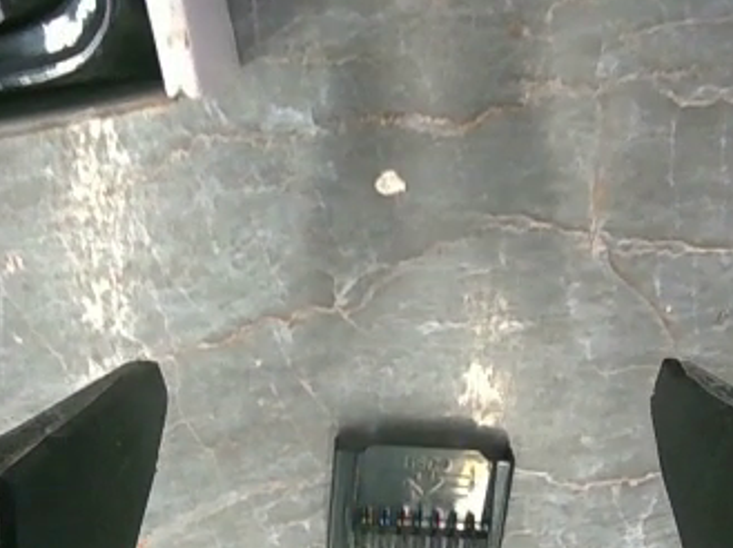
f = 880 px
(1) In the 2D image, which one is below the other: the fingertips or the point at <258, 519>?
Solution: the point at <258, 519>
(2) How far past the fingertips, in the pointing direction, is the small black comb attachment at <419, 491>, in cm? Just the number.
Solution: 2.5
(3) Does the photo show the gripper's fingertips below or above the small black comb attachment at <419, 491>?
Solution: above
